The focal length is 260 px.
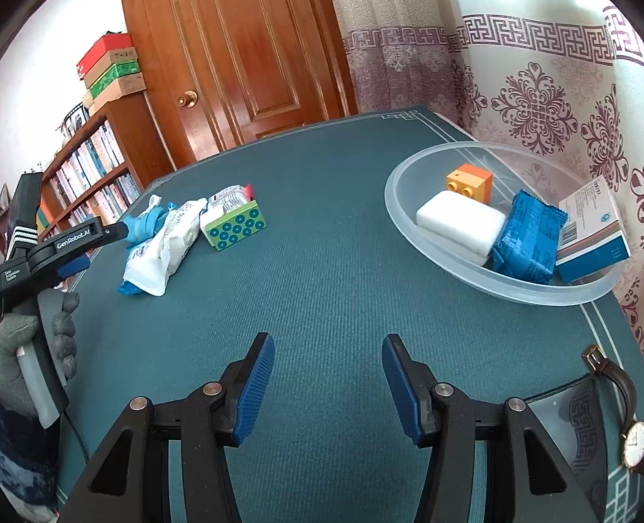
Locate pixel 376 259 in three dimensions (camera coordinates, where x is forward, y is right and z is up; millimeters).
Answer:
(198, 42, 2)

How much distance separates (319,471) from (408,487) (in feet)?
0.150

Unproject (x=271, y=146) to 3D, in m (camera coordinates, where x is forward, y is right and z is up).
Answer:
(0.497, -0.105, 0.240)

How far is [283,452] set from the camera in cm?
11.1

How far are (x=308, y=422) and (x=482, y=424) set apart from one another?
94 mm

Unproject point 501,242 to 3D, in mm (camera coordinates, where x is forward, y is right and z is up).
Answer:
(139, 116, 13)

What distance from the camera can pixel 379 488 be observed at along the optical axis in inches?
3.40

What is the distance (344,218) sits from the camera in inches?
9.76

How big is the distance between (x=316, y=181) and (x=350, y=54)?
1.461 ft

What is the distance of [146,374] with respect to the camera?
16.6 cm

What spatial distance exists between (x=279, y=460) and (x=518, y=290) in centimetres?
15.5

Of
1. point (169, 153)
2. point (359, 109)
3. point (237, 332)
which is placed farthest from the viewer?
point (169, 153)

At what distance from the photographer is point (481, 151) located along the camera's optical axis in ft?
0.782

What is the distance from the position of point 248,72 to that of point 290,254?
875 mm

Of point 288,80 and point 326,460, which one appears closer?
point 326,460

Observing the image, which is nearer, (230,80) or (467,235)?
(467,235)

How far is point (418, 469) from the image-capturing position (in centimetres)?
8.8

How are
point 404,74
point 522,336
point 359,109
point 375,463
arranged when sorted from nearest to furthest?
point 375,463 < point 522,336 < point 404,74 < point 359,109

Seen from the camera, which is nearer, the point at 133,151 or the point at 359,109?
the point at 359,109

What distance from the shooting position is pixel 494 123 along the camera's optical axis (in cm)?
28.2

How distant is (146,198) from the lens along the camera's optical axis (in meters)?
0.531

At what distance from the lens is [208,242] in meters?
0.282

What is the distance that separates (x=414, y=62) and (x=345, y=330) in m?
0.582
